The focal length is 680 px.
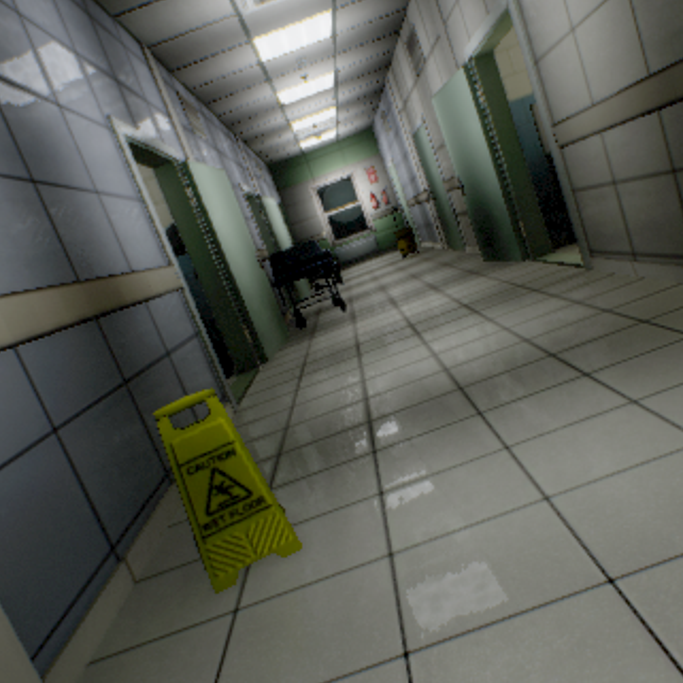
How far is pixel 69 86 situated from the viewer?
4192 millimetres

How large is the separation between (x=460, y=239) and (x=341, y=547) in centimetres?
928

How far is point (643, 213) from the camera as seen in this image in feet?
13.6

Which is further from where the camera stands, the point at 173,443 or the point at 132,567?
the point at 132,567

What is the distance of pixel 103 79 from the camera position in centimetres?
503

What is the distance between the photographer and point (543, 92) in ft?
16.9

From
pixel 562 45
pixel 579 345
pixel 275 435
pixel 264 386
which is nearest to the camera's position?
pixel 579 345

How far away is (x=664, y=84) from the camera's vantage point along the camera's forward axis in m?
3.35

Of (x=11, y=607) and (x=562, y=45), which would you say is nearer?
(x=11, y=607)

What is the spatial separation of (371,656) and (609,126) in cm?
362

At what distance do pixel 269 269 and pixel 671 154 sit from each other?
24.6 feet

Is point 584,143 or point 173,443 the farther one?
point 584,143

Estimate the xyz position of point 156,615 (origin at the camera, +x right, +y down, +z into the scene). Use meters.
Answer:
(-0.60, 0.90, 2.23)

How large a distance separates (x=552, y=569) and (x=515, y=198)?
5759 millimetres

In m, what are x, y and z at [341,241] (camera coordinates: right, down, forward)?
(0.06, -2.76, 19.31)

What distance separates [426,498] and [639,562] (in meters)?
0.88

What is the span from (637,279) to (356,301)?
5.55m

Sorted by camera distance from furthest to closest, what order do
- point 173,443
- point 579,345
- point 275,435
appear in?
point 275,435, point 579,345, point 173,443

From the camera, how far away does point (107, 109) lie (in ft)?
15.9

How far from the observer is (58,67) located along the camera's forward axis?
4.13 meters

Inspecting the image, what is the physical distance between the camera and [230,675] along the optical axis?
1.72 metres

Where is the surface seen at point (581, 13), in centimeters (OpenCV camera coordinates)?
(144, -194, 409)

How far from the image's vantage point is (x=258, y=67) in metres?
9.10
